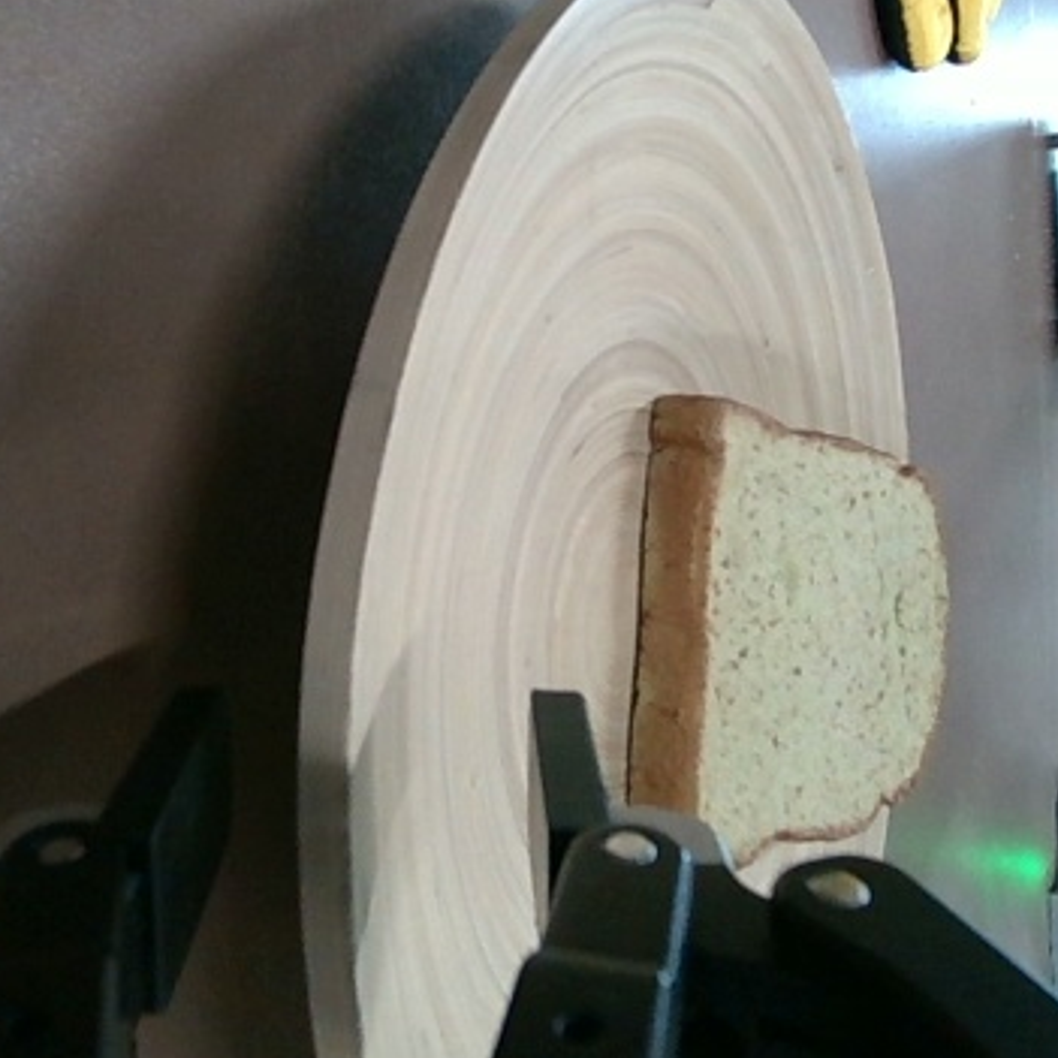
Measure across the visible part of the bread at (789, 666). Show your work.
True span: about 10.6 cm
Edge pixels: (779, 838), (803, 432)
Span in the image = sqrt((803 - 779)^2 + (838 - 432)^2) = 407 px
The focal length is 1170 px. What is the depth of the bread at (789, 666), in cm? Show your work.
Depth = focal length * true span / span in the image = 1170 * 10.6 / 407 = 30.5 cm
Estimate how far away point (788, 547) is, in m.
0.31
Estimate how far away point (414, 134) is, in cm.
24.1
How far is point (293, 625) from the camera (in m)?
0.21
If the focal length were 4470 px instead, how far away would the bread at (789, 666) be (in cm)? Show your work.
Depth = focal length * true span / span in the image = 4470 * 10.6 / 407 = 116.4 cm
